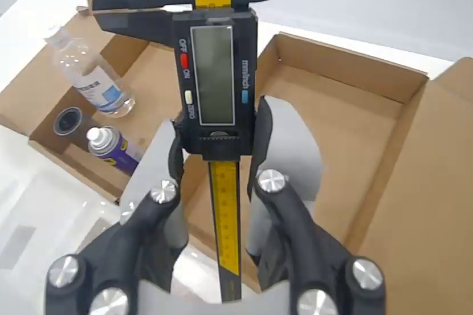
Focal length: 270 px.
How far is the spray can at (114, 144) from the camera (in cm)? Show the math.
Actual size ~ 4.1 cm
Opposite edges: (105, 161), (121, 133)
Size in the image = sqrt((121 - 105)**2 + (161 - 133)**2) = 32 px
Distance = focal length * actual size / size in the image = 270 * 4.1 / 32 = 34.6 cm
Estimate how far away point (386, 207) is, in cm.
27.2
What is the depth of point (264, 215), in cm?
8.5
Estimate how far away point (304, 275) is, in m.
0.063
